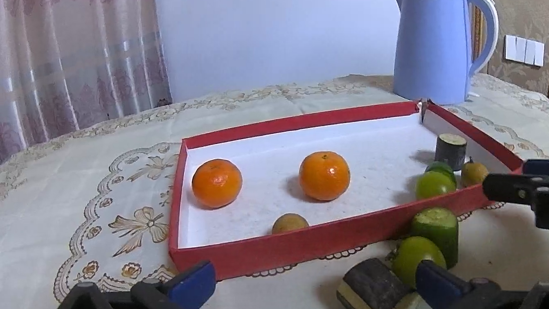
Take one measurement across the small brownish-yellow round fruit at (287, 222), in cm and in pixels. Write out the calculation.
Real size ≈ 2.2 cm
Opposite edges: (273, 225), (304, 219)
Size in pixels = √((304 − 273)² + (225 − 219)²) = 32 px
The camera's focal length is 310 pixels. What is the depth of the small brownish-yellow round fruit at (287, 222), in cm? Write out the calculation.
Distance = focal length × real size ÷ size in pixels = 310 × 2.2 ÷ 32 = 21.3 cm
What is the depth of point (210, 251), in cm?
17.1
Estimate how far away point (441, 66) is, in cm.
48.2
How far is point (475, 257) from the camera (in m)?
0.20
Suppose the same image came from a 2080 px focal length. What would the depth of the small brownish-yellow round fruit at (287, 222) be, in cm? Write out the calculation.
Distance = focal length × real size ÷ size in pixels = 2080 × 2.2 ÷ 32 = 143.0 cm
